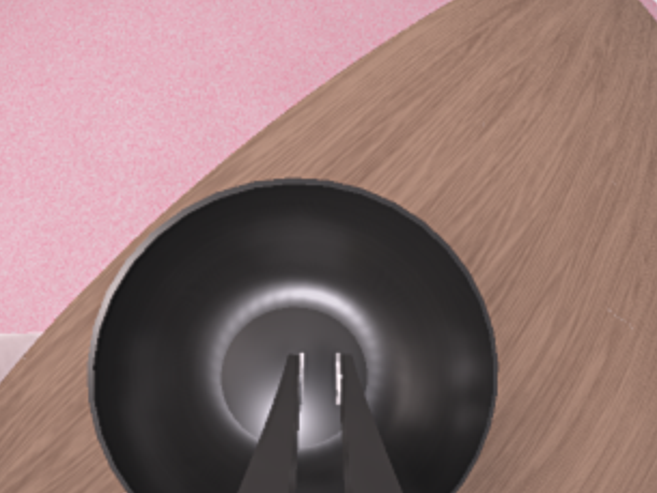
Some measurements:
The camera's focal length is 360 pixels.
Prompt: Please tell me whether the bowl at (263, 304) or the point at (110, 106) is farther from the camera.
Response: The point at (110, 106)

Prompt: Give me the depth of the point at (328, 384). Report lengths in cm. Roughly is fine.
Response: Approximately 19cm

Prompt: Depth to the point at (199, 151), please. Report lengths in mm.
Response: Approximately 810mm

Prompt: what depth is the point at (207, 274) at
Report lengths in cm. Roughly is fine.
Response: Approximately 17cm

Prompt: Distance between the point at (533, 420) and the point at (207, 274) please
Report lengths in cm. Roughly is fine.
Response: Approximately 24cm

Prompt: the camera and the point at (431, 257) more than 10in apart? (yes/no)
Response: No

